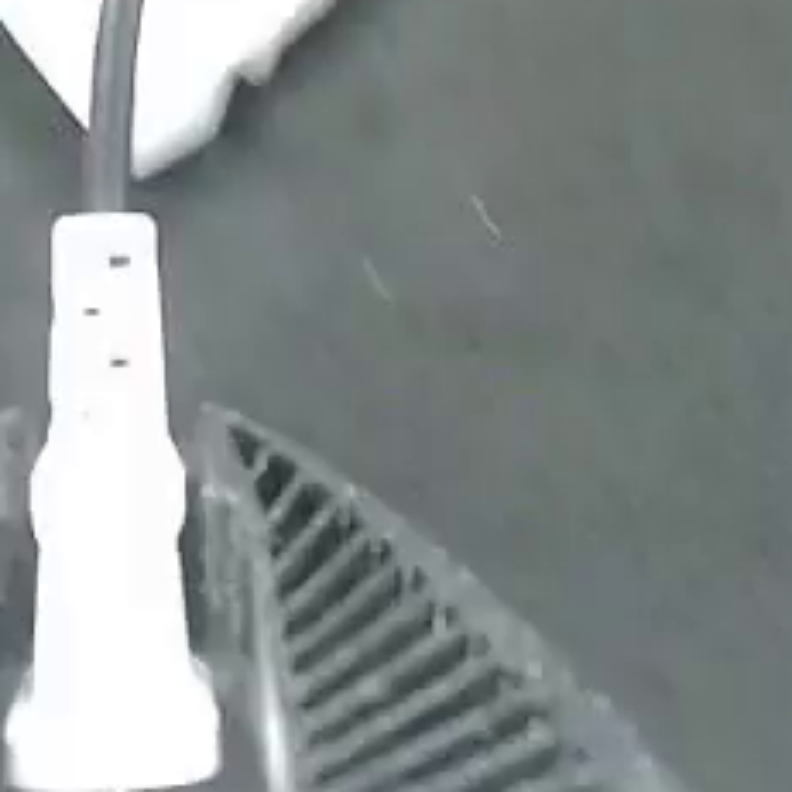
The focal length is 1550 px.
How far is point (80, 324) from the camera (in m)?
0.13
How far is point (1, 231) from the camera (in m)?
0.27
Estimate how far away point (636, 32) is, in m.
0.31
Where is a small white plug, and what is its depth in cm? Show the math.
Pixel: (114, 714)
Edge pixels: (111, 217), (111, 790)
Size in the image = 790 − 217 = 573 px
Real size ≈ 4.6 cm
Distance = focal length × real size / size in the image = 1550 × 4.6 / 573 = 12.4 cm
